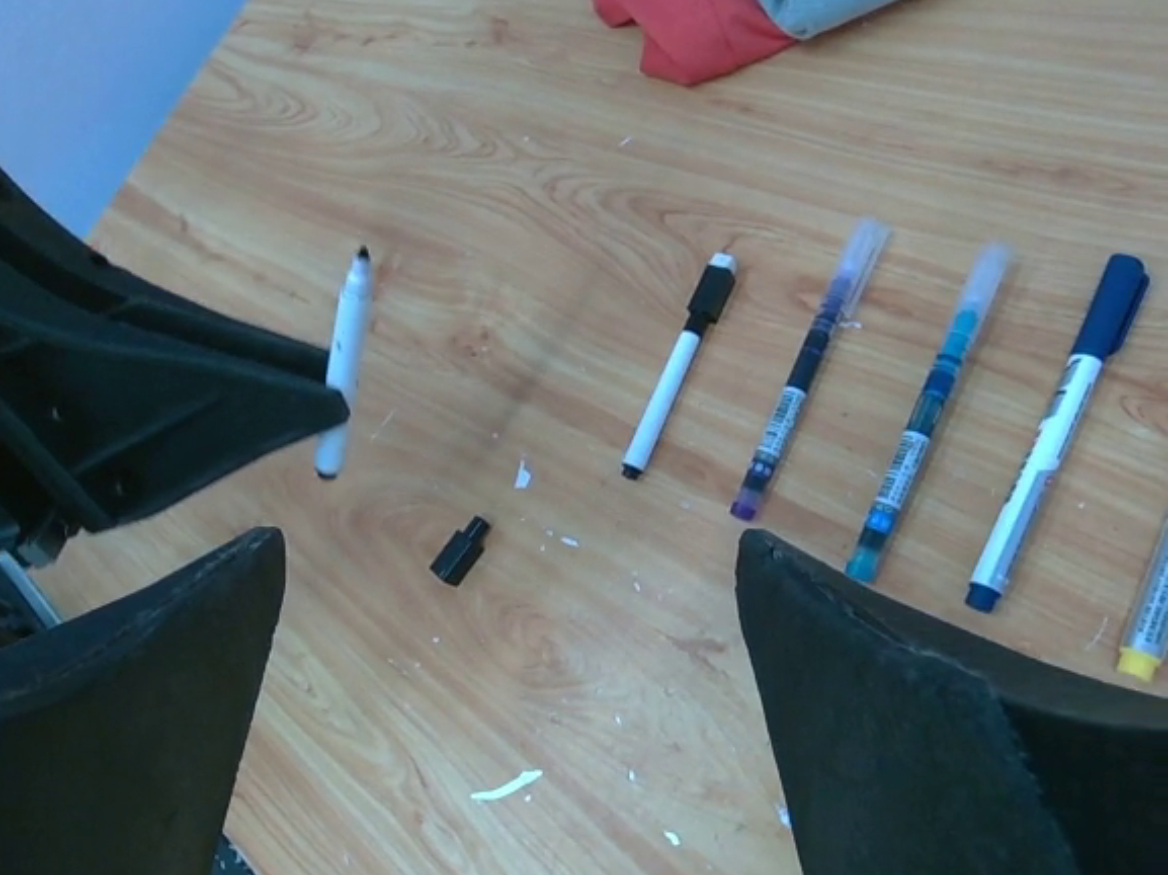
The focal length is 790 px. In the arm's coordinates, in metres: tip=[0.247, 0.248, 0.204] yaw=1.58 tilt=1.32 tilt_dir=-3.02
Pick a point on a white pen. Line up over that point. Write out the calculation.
White pen: pixel (715, 284)
Going straight down, the gripper lands at: (704, 676)
Gap right in the image ≈ 0.027 m
Gap up in the image ≈ 0.167 m
Image right, in the arm's axes = (cos(yaw), sin(yaw)) = (cos(1.58), sin(1.58)) = (-0.009, 1.000)
Image up, in the arm's axes = (-sin(yaw), cos(yaw)) = (-1.000, -0.009)
Move = gap right × image right + gap up × image up = 0.027 × (-0.009, 1.000) + 0.167 × (-1.000, -0.009) = (-0.167, 0.025) m
Goal = tip + move = (0.247, 0.248) + (-0.167, 0.025) = (0.080, 0.273) m
Length of the move = √((-0.167)² + 0.025²) = 0.169 m
Lined up to begin with (within 0.02 m)? 0.169 ≥ 0.02, so no
